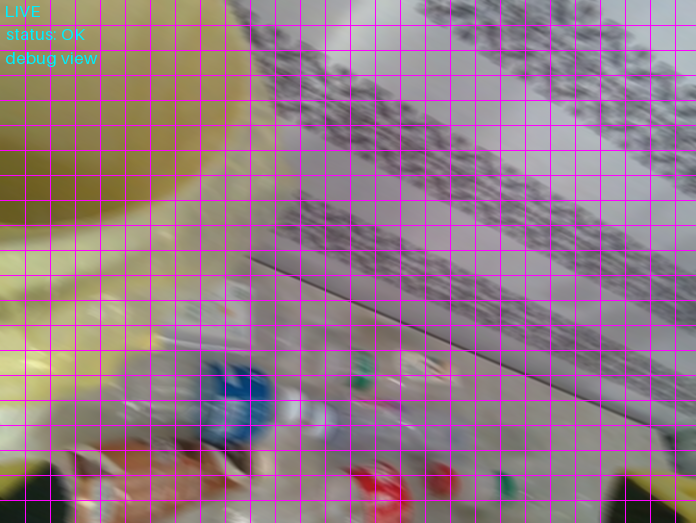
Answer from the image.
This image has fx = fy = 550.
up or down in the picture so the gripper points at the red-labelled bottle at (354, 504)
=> down
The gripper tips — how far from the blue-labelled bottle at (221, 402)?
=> 13.6 inches
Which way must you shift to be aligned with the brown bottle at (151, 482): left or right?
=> left
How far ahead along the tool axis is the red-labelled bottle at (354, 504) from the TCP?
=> 10.2 inches
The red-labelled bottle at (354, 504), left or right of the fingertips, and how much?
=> 0.7 inches right
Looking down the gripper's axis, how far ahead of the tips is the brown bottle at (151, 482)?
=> 8.2 inches
